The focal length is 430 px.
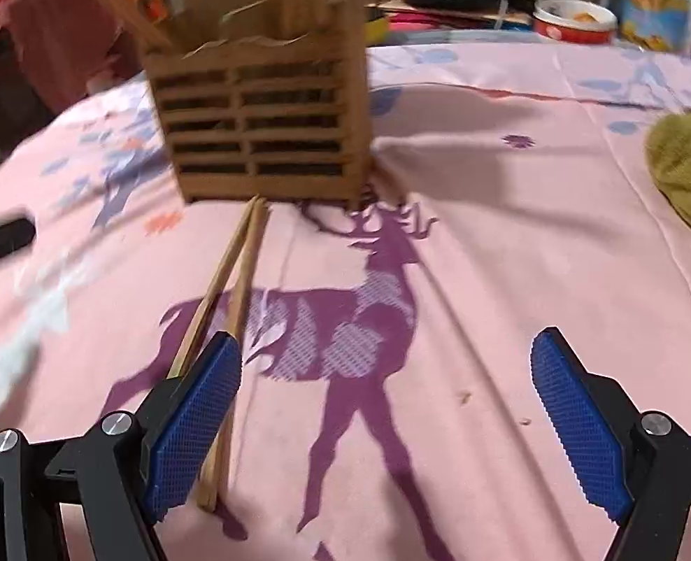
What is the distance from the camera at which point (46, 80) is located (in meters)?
1.284

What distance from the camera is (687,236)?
0.211 m

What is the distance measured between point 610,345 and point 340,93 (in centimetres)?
19.8

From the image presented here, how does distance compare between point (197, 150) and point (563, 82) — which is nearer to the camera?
point (197, 150)

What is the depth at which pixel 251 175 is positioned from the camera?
28.3cm

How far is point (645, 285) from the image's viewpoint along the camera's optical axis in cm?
19.4

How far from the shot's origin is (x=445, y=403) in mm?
171

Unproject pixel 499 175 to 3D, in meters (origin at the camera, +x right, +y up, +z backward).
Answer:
(0.107, 0.072, -0.279)

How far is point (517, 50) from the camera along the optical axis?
17.24 inches

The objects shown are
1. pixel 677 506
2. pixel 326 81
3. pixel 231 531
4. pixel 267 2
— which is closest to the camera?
pixel 677 506

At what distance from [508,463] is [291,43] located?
23.4cm

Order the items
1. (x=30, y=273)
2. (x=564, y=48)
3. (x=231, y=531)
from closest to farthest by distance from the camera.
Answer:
(x=231, y=531) < (x=30, y=273) < (x=564, y=48)

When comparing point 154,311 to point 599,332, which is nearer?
point 599,332

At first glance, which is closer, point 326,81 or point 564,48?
point 326,81

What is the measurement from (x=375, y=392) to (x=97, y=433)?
0.419ft

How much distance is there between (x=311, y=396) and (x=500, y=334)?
9.0 centimetres

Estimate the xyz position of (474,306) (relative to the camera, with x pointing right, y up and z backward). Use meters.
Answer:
(0.062, -0.014, -0.202)

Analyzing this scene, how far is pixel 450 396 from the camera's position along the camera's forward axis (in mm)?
173

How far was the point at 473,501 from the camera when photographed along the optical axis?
5.55 inches

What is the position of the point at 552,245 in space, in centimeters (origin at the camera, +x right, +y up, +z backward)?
(11.8, 1.8, -22.5)

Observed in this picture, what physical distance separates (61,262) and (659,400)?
37.7 centimetres

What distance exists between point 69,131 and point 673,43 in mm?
877

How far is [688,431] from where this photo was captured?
134 millimetres
